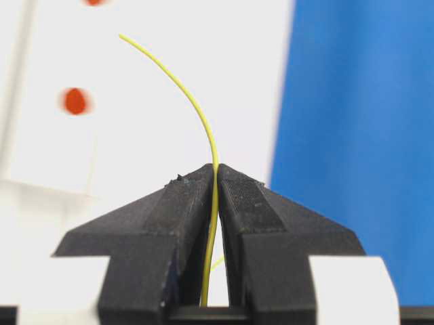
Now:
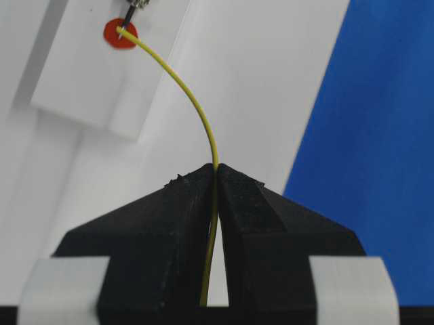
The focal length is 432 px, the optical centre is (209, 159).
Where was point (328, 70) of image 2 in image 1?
[285, 101]
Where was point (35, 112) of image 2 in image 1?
[11, 186]
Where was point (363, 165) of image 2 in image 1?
[336, 186]
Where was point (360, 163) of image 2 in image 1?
[332, 184]
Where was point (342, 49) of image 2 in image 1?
[296, 79]
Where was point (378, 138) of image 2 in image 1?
[346, 157]
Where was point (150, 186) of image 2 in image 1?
hidden
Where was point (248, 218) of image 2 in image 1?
on the gripper
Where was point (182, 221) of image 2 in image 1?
on the gripper
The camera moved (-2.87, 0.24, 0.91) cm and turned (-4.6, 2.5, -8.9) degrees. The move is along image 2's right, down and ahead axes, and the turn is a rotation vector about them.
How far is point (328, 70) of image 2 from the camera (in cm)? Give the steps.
Same point in image 1: (285, 101)
Lens distortion: small
Without the rotation = (285, 101) rotated by (4.6, -2.5, 8.9) degrees = (277, 77)
Shift in x = 277 - 328 = -51 px
Pixels from centre = 277 - 209 = 68 px
Depth = (focal length * move right - pixels from centre * move ahead) / shift = (432 * (-2.87) - 68 * 0.91) / (-51) = (-1239.84 - 61.88) / (-51) = -1301.72 / (-51) = 25.5 cm
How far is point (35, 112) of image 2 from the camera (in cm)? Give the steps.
Same point in image 1: (11, 186)
Lens distortion: small
Without the rotation = (11, 186) rotated by (4.6, -2.5, 8.9) degrees = (-12, 118)
Shift in x = -12 - 35 = -47 px
Pixels from centre = -12 - 209 = -221 px
Depth = (focal length * move right - pixels from centre * move ahead) / shift = (432 * (-2.87) - (-221) * 0.91) / (-47) = (-1239.84 - (-201.11)) / (-47) = -1038.73 / (-47) = 22.1 cm
